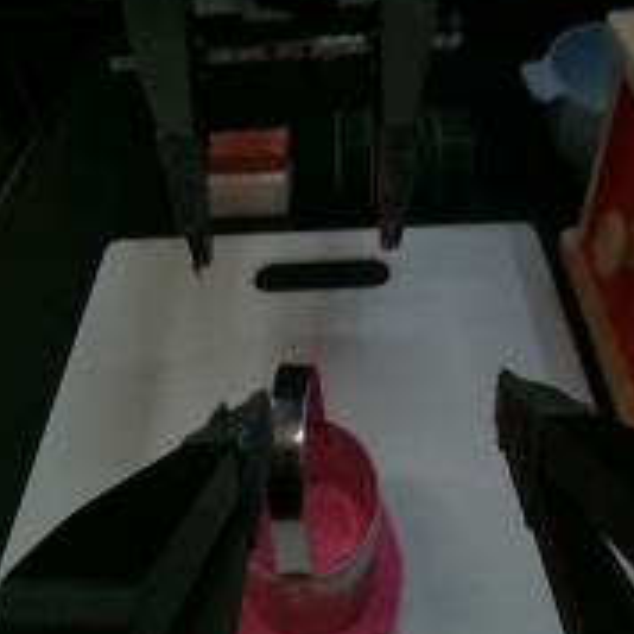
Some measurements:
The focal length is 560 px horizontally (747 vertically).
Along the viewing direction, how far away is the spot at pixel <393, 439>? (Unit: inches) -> 10.9
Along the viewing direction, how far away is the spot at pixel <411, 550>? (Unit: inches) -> 9.5
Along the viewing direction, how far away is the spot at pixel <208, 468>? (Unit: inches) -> 4.0
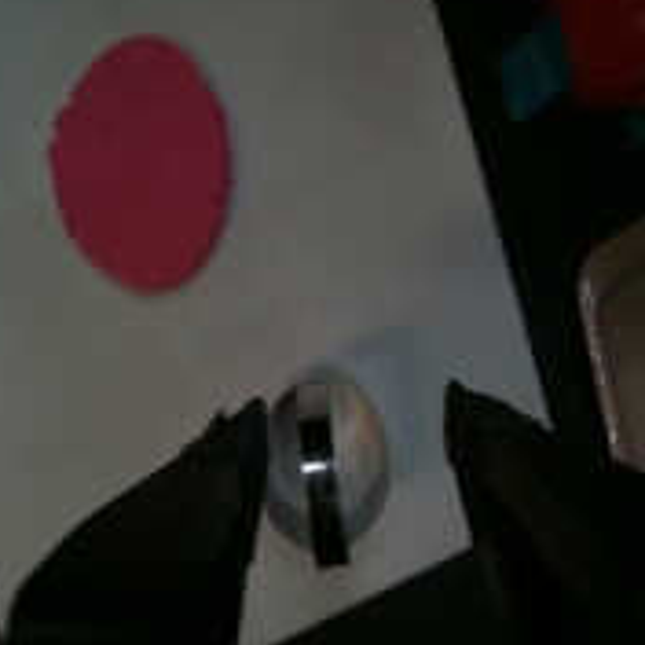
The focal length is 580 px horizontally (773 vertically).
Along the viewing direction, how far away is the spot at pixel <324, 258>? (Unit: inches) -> 10.9
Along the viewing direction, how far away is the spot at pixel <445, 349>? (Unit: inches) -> 10.8
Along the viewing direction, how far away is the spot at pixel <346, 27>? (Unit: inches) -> 10.9
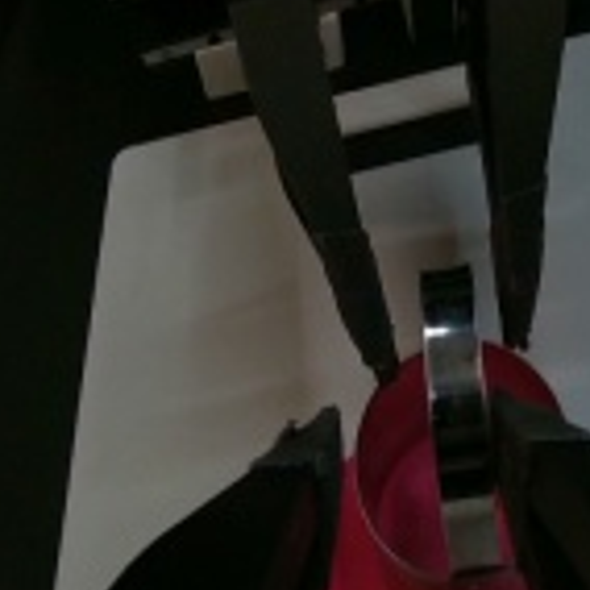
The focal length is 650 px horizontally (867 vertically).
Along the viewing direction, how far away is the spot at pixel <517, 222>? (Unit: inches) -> 6.6
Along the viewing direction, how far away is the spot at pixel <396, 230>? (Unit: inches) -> 10.8
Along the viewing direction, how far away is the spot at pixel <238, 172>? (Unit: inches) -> 12.5
